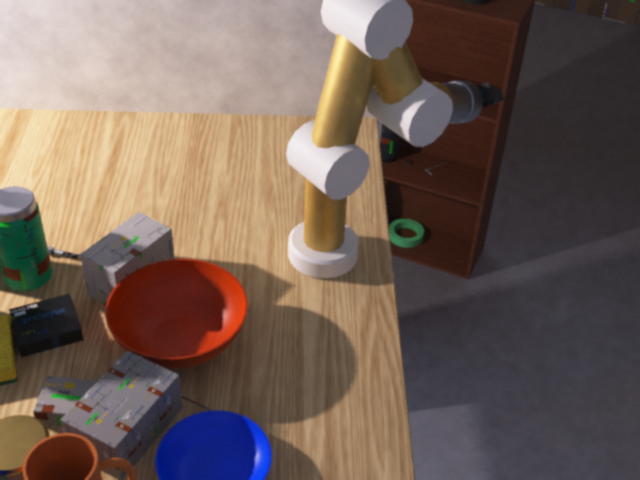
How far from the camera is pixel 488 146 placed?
251.4 centimetres

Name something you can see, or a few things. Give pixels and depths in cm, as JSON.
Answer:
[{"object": "bowl", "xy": [177, 312], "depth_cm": 124.8}]

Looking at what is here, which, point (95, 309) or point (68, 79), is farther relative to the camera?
point (68, 79)

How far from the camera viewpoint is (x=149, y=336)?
121.4cm

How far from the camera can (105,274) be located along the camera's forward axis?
3.974 ft

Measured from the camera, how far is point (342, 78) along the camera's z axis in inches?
45.12

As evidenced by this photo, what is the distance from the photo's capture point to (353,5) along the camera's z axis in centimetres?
109.6

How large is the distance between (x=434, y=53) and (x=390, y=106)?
1.290 meters

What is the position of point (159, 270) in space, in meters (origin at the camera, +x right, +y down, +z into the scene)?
(-0.222, 0.042, 1.245)

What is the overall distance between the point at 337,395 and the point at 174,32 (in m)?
0.721

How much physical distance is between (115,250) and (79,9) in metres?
0.498

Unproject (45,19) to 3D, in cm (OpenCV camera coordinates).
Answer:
(-46.1, -37.1, 151.1)

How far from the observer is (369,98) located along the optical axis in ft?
3.962

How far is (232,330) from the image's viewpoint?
119.9 centimetres

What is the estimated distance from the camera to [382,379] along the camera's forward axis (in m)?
1.178

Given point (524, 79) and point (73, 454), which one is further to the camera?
point (524, 79)

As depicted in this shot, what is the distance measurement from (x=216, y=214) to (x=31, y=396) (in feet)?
1.385

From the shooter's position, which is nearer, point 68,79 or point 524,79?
point 68,79
